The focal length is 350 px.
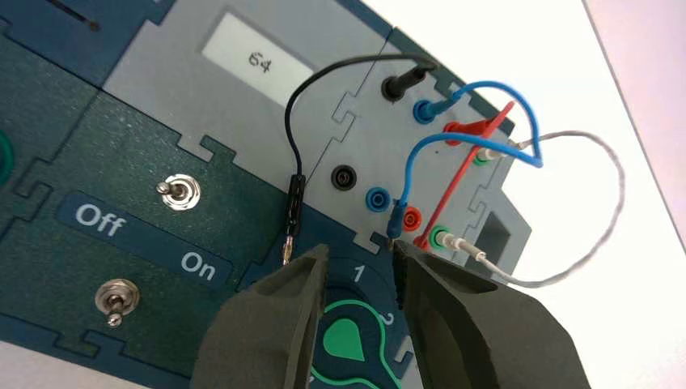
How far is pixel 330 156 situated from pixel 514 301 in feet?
0.389

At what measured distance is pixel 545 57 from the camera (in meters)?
0.317

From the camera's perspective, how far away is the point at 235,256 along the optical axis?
16.8 centimetres

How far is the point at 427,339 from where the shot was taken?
11.1cm

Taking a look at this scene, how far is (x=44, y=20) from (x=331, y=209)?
0.148 meters

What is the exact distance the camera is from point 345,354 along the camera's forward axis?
16.7cm

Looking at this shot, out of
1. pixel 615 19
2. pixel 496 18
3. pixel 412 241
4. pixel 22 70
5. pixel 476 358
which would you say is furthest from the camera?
pixel 615 19

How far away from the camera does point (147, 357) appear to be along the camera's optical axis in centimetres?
15.8

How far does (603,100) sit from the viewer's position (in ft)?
1.128

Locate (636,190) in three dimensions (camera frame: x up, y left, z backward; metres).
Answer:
(0.002, -0.314, -0.363)

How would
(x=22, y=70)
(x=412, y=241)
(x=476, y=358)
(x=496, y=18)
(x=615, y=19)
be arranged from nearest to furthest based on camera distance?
(x=476, y=358), (x=22, y=70), (x=412, y=241), (x=496, y=18), (x=615, y=19)

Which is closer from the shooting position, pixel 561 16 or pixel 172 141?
pixel 172 141

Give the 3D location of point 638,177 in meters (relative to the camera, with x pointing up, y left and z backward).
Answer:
(0.016, -0.317, -0.364)

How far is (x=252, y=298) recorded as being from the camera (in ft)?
0.282

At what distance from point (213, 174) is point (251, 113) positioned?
0.115 ft

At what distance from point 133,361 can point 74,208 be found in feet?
0.242

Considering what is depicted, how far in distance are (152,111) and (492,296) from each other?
0.155m

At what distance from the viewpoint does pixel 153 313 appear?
158 mm

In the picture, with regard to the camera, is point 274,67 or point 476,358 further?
point 274,67

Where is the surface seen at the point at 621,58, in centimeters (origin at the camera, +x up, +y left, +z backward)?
(13.6, -28.5, -34.7)

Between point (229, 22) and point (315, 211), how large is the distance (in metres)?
0.102

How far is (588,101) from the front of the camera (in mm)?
337

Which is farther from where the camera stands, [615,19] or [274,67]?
[615,19]
